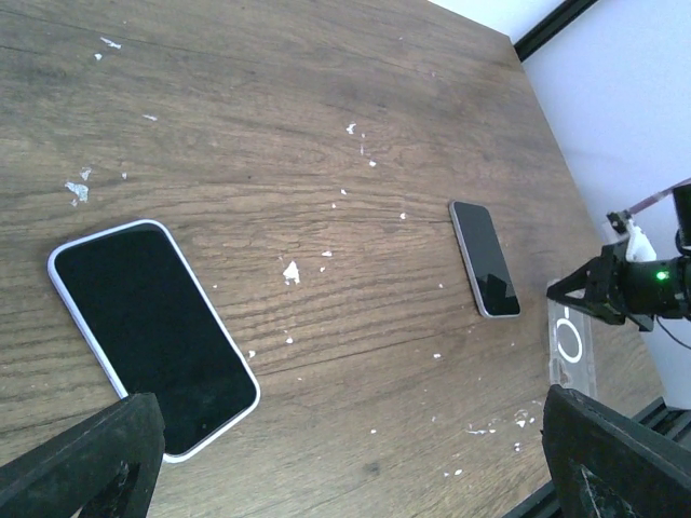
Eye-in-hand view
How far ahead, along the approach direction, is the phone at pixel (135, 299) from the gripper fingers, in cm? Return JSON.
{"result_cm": 16.3}
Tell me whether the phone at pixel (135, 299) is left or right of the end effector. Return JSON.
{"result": "left"}
